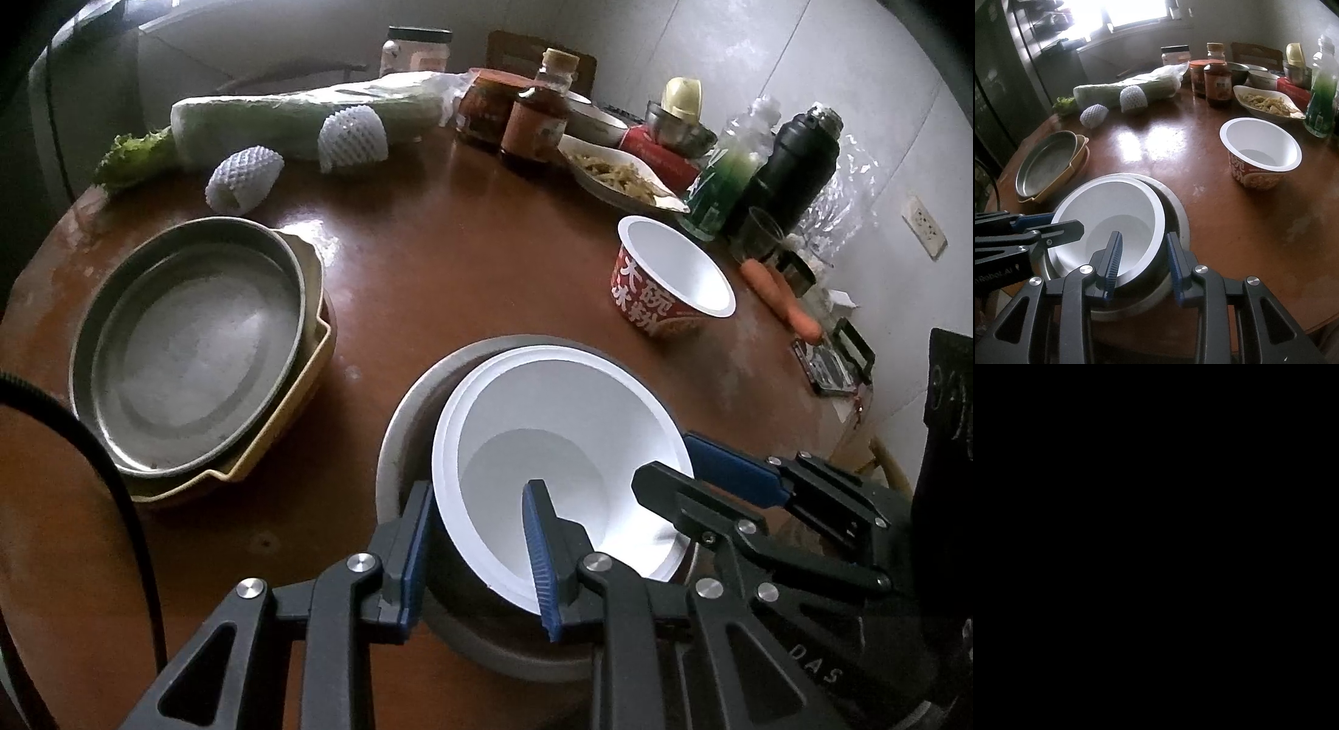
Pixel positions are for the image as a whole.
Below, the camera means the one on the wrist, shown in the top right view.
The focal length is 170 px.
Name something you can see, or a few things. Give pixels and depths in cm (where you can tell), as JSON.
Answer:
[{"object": "white paper bowl", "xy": [1121, 201], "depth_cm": 17.6}, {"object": "green bottle", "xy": [1322, 92]}, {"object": "red-printed noodle bowl", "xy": [1261, 151], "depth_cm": 22.4}, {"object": "grey metal bowl", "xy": [1178, 213], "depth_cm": 14.3}, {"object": "metal plate", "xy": [1048, 165], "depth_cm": 26.3}]

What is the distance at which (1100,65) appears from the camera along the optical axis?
1.127m

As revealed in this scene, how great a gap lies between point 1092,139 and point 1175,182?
0.727 ft

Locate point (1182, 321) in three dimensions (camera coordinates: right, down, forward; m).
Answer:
(0.026, 0.122, 0.116)

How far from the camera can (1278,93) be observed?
331 mm

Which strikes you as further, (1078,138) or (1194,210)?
(1078,138)

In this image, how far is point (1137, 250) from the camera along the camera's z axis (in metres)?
0.155

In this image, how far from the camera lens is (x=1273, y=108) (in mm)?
289

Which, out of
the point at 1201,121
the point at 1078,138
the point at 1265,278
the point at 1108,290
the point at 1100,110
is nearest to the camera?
the point at 1108,290

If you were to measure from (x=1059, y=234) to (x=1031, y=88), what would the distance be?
3.226ft

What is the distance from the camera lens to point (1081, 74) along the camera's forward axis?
1104 millimetres

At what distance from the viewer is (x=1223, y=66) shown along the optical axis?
28.8cm

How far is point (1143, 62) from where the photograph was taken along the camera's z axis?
3.690 feet

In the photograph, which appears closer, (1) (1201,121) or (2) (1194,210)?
(2) (1194,210)

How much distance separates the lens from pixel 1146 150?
0.284 meters

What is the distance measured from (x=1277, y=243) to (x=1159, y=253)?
0.441 feet

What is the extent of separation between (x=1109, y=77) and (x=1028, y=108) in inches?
28.66

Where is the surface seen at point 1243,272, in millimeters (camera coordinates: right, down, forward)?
(85, 86, 136)
